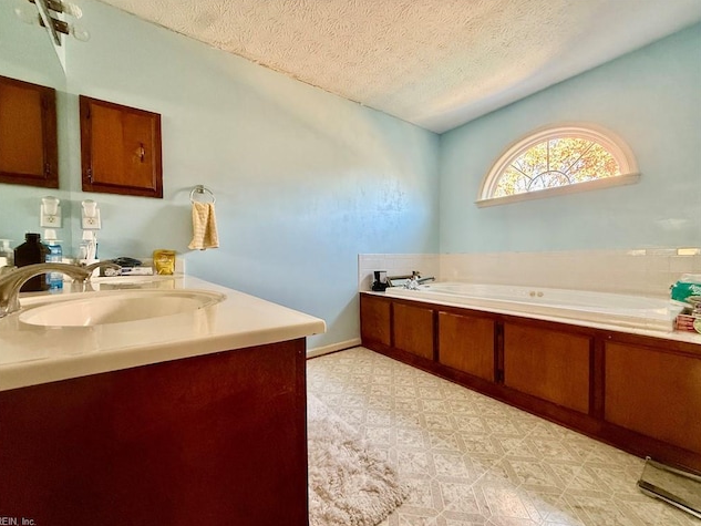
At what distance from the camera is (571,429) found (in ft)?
5.37

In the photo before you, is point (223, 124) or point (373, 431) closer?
point (373, 431)

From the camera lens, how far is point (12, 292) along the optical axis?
66cm

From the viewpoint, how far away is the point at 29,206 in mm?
1224

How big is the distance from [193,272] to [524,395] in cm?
247

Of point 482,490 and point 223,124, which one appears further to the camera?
point 223,124

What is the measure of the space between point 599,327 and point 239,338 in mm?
1918

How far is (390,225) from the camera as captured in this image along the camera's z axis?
3.29 meters

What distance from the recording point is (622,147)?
2.34m

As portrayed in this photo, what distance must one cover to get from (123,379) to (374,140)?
126 inches

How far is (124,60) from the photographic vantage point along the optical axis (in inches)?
73.0

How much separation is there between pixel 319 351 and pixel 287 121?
7.19ft

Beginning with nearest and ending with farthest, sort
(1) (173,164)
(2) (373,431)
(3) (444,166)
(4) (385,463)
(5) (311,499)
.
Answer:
1. (5) (311,499)
2. (4) (385,463)
3. (2) (373,431)
4. (1) (173,164)
5. (3) (444,166)

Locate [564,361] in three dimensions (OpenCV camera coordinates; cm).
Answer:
(126, 58, 168)

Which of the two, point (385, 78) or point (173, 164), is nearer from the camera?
point (173, 164)

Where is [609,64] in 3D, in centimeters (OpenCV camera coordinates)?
(219, -168, 239)

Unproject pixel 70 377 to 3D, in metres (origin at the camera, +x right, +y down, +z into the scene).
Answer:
(-0.38, 0.15, 0.38)

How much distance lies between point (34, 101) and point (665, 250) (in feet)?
12.9

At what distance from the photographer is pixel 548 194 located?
2.79 meters

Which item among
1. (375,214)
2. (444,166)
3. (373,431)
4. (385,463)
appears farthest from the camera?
(444,166)

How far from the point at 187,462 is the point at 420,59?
2892 millimetres

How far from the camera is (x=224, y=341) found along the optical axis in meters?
0.49

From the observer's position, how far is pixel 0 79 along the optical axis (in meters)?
1.03
